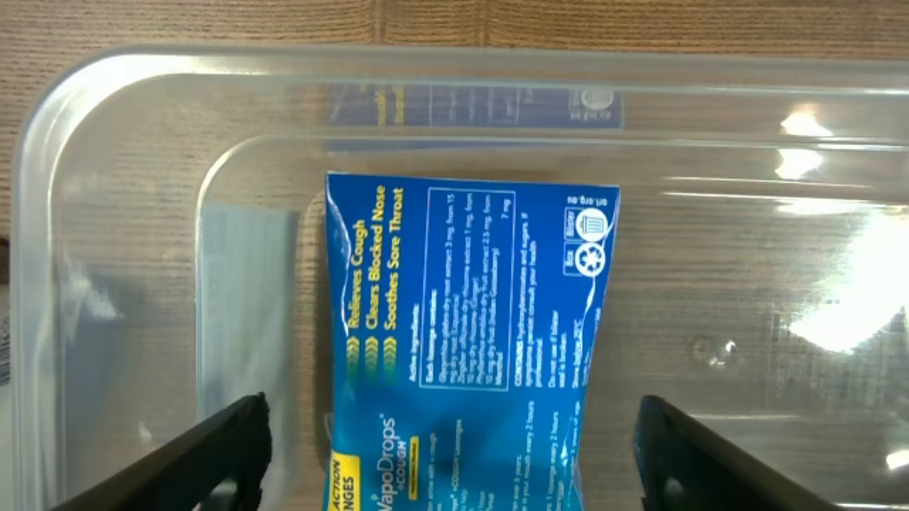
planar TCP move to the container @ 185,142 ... left by 4 in, up by 1 in
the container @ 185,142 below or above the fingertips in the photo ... above
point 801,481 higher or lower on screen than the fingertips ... lower
